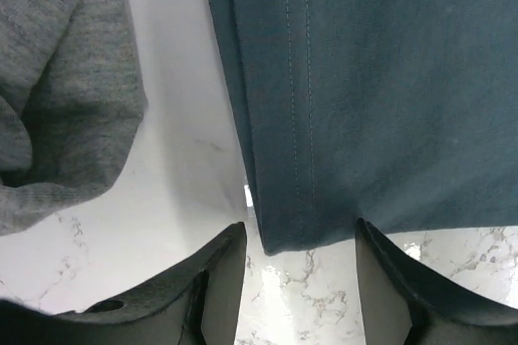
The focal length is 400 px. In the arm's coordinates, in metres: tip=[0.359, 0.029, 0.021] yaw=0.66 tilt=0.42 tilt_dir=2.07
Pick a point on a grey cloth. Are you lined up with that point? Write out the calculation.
Grey cloth: at (59, 103)
Where the gripper would land: (297, 225)
Gap right in the image ~ -0.073 m
Gap up in the image ~ 0.051 m
Image right, in the arm's axes = (cos(yaw), sin(yaw)) = (cos(0.66), sin(0.66)) = (0.790, 0.613)
Image up, in the arm's axes = (-sin(yaw), cos(yaw)) = (-0.613, 0.790)
Move = gap right * image right + gap up * image up = -0.073 * (0.790, 0.613) + 0.051 * (-0.613, 0.790) = (-0.089, -0.004) m
Target = tip + move = (0.359, 0.029) + (-0.089, -0.004) = (0.270, 0.025) m
Distance to move = sqrt((-0.089)**2 + (-0.004)**2) = 0.089 m
Lined up (within 0.02 m)? 0.089 >= 0.02, so no
